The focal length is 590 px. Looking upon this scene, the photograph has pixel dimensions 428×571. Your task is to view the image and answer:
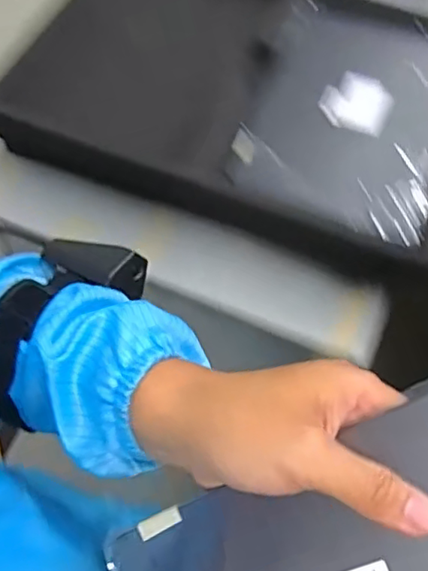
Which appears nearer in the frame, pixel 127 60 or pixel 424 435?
pixel 424 435

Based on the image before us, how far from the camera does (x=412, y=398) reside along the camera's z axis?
0.260m

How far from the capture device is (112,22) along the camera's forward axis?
576 mm

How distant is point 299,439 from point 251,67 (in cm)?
44.8

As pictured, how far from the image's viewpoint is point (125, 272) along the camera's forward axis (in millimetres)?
370

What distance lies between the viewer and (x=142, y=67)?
0.572 meters

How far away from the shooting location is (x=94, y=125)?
20.88 inches

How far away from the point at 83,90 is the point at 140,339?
32.8 centimetres

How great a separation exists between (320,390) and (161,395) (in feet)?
0.245

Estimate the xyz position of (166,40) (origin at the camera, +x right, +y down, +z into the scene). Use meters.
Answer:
(-0.046, -0.239, 0.590)

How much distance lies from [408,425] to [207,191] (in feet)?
1.006

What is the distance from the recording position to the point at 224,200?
0.527m

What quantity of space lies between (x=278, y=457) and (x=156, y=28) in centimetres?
48.0

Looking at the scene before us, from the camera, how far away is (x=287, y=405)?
25.8 centimetres

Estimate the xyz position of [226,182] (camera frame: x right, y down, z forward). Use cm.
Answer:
(1.1, -8.5, 49.9)

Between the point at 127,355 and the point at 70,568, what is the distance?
0.117 metres

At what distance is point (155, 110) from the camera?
0.555 meters

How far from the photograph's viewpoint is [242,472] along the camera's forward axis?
24.8 centimetres

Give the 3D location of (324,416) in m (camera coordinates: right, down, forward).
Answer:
(0.050, 0.059, 0.265)
